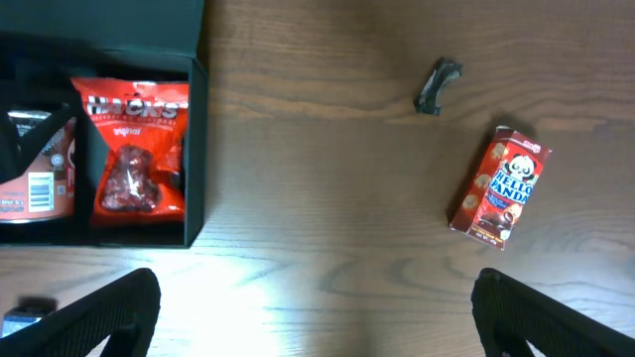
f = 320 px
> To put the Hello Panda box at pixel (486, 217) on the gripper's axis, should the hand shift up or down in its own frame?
Down.
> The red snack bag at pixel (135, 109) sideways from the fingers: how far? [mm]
181mm left.
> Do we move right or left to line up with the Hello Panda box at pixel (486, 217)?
Right.
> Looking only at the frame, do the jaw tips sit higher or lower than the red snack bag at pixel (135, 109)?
Lower.
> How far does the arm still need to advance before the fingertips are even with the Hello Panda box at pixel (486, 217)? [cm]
27.3cm.
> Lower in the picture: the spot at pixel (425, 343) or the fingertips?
The spot at pixel (425, 343).
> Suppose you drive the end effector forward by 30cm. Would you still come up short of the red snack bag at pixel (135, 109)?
No.
